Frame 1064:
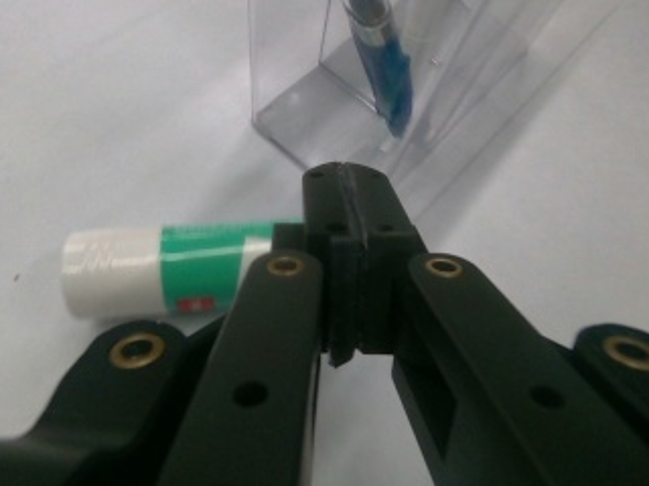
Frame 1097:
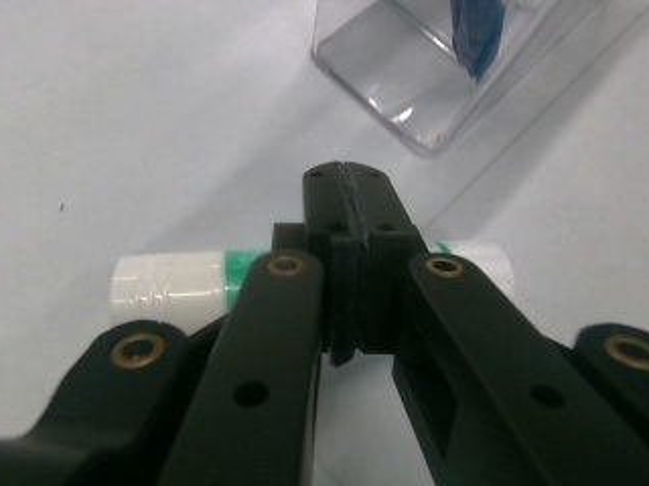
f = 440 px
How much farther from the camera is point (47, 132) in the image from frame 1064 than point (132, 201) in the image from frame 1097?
26 mm
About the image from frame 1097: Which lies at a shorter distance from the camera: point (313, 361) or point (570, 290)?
Point (313, 361)
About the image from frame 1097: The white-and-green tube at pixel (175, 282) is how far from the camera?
92 mm
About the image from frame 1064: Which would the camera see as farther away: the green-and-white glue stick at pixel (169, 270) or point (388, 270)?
The green-and-white glue stick at pixel (169, 270)
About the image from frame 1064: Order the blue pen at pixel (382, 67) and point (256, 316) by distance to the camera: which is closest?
Point (256, 316)
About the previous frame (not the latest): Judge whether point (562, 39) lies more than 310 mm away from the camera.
No
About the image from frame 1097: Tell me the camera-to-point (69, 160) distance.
131 mm
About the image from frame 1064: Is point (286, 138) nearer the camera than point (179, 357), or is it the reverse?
Point (179, 357)
